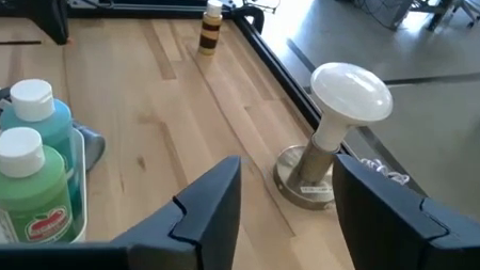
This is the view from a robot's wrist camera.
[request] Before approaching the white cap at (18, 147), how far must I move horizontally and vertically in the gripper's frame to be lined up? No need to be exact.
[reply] Shift 17 centimeters to the left and 4 centimeters down.
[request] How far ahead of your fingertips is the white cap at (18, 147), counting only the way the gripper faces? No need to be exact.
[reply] 10 centimeters ahead.
